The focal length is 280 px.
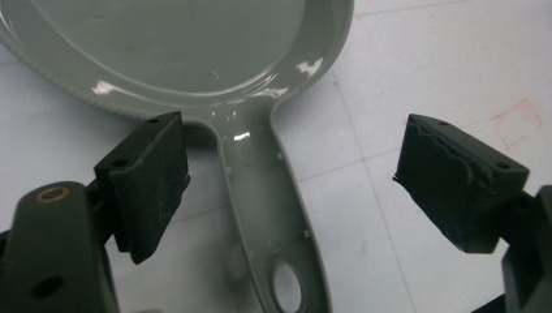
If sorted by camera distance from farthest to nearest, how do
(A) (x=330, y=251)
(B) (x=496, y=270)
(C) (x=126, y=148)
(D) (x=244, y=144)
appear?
1. (B) (x=496, y=270)
2. (A) (x=330, y=251)
3. (D) (x=244, y=144)
4. (C) (x=126, y=148)

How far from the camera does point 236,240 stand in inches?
5.61

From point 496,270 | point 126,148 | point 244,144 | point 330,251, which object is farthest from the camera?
point 496,270

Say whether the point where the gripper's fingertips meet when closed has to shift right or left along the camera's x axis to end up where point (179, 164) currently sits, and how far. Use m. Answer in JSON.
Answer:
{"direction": "left", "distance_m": 0.038}

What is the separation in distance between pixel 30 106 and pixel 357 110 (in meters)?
0.170

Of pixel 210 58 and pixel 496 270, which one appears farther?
pixel 496 270

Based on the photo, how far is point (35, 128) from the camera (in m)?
0.128

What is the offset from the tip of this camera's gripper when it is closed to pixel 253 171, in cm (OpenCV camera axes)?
(-1.5, 1.2, 2.5)

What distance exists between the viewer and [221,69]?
15.6cm

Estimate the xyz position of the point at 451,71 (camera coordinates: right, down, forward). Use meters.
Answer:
(0.124, -0.061, 0.200)

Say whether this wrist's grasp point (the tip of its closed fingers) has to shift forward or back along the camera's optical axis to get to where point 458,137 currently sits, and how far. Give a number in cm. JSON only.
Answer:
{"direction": "back", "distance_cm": 2.4}

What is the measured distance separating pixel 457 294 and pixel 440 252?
2.6 cm

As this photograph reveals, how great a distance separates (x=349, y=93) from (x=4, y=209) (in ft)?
0.596

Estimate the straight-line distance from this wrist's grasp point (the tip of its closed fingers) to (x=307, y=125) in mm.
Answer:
60

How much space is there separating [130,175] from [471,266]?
20.3cm

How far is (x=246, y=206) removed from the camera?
5.03 inches

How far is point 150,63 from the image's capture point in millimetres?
147

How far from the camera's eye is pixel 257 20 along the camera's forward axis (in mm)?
166

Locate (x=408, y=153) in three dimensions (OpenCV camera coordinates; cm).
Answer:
(4.5, -0.1, 9.7)

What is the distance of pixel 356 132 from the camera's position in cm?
17.2

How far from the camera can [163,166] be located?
0.084 meters

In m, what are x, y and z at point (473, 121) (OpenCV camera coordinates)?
(0.138, -0.024, 0.197)

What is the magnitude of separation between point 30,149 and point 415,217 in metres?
0.205

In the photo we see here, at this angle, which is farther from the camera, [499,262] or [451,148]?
[499,262]

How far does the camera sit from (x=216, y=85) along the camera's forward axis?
15.4 centimetres

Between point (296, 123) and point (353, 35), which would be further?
point (353, 35)

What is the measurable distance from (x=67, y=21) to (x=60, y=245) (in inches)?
5.34
